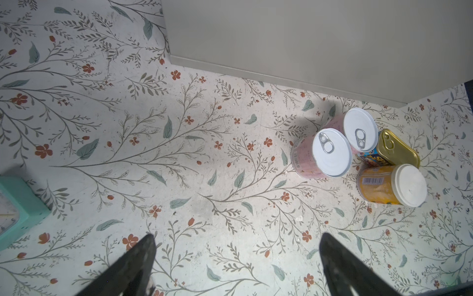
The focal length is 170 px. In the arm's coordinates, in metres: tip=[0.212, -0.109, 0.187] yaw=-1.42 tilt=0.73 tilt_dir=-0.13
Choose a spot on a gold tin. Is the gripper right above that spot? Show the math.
Gold tin: at (391, 152)
Going straight down, the gripper lands at: (208, 209)
Gap right in the image ~ 0.336 m
Gap up in the image ~ 0.090 m
Image right, in the arm's axes = (cos(yaw), sin(yaw)) = (cos(-1.42), sin(-1.42)) = (0.150, -0.989)
Image up, in the arm's axes = (-sin(yaw), cos(yaw)) = (0.989, 0.150)
Move = gap right * image right + gap up * image up = 0.336 * (0.150, -0.989) + 0.090 * (0.989, 0.150) = (0.139, -0.319) m
Target = tip + move = (0.212, -0.109) + (0.139, -0.319) = (0.351, -0.428) m
Distance to move = sqrt(0.139**2 + (-0.319)**2) = 0.348 m
Lined up (within 0.02 m)? 0.348 >= 0.02, so no
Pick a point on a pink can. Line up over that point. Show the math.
Pink can: at (353, 122)
Going straight down, the gripper lands at: (208, 209)
Gap right in the image ~ 0.240 m
Gap up in the image ~ 0.133 m
Image right, in the arm's axes = (cos(yaw), sin(yaw)) = (cos(-1.42), sin(-1.42)) = (0.150, -0.989)
Image up, in the arm's axes = (-sin(yaw), cos(yaw)) = (0.989, 0.150)
Move = gap right * image right + gap up * image up = 0.240 * (0.150, -0.989) + 0.133 * (0.989, 0.150) = (0.168, -0.217) m
Target = tip + move = (0.212, -0.109) + (0.168, -0.217) = (0.380, -0.326) m
Distance to move = sqrt(0.168**2 + (-0.217)**2) = 0.274 m
Lined up already (within 0.02 m)? 0.274 >= 0.02, so no
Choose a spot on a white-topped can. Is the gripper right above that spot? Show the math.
White-topped can: at (321, 153)
Going straight down, the gripper lands at: (208, 209)
Gap right in the image ~ 0.167 m
Gap up in the image ~ 0.080 m
Image right, in the arm's axes = (cos(yaw), sin(yaw)) = (cos(-1.42), sin(-1.42)) = (0.150, -0.989)
Image up, in the arm's axes = (-sin(yaw), cos(yaw)) = (0.989, 0.150)
Move = gap right * image right + gap up * image up = 0.167 * (0.150, -0.989) + 0.080 * (0.989, 0.150) = (0.104, -0.153) m
Target = tip + move = (0.212, -0.109) + (0.104, -0.153) = (0.316, -0.262) m
Distance to move = sqrt(0.104**2 + (-0.153)**2) = 0.185 m
Lined up (within 0.02 m)? 0.185 >= 0.02, so no
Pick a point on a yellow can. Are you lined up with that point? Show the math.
Yellow can: at (390, 184)
Going straight down, the gripper lands at: (208, 209)
Gap right in the image ~ 0.296 m
Gap up in the image ~ 0.035 m
Image right, in the arm's axes = (cos(yaw), sin(yaw)) = (cos(-1.42), sin(-1.42)) = (0.150, -0.989)
Image up, in the arm's axes = (-sin(yaw), cos(yaw)) = (0.989, 0.150)
Move = gap right * image right + gap up * image up = 0.296 * (0.150, -0.989) + 0.035 * (0.989, 0.150) = (0.079, -0.287) m
Target = tip + move = (0.212, -0.109) + (0.079, -0.287) = (0.291, -0.396) m
Distance to move = sqrt(0.079**2 + (-0.287)**2) = 0.298 m
Lined up (within 0.02 m)? 0.298 >= 0.02, so no
